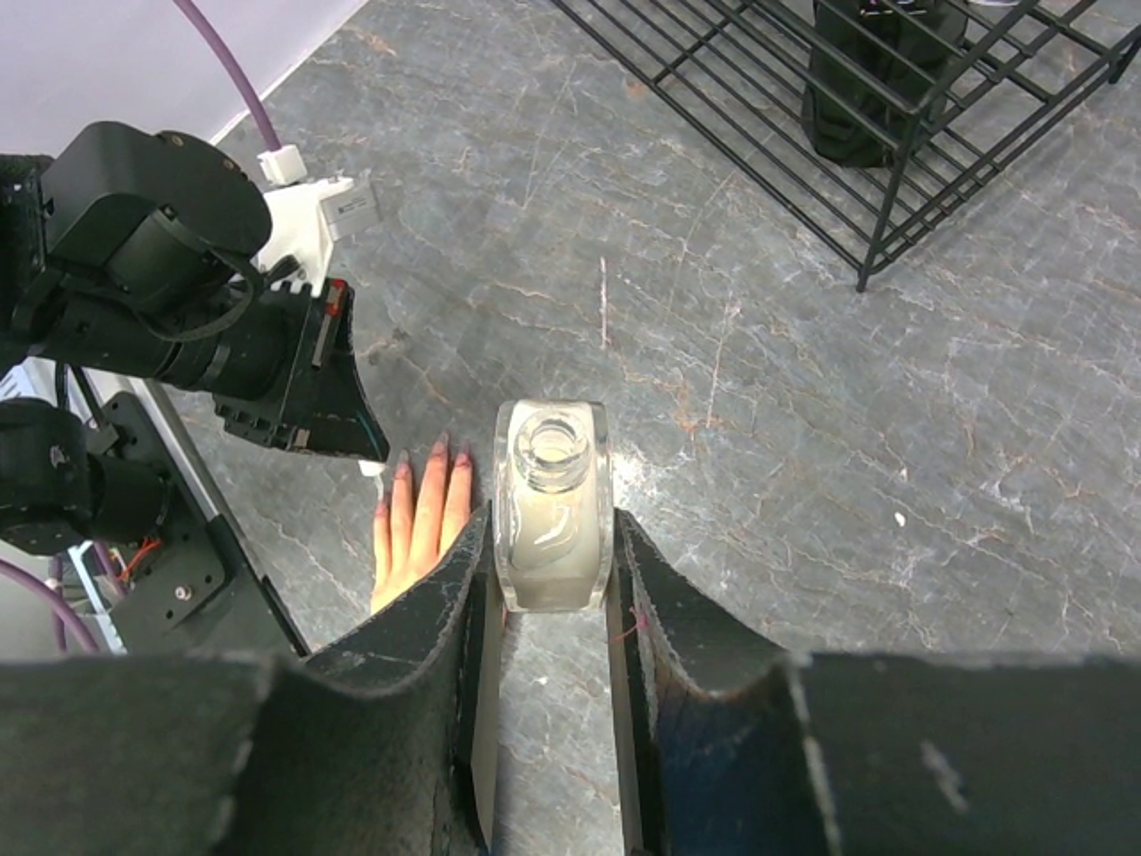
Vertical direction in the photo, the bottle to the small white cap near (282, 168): up.
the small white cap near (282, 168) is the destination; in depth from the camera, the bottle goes farther
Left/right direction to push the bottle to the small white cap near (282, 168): left.
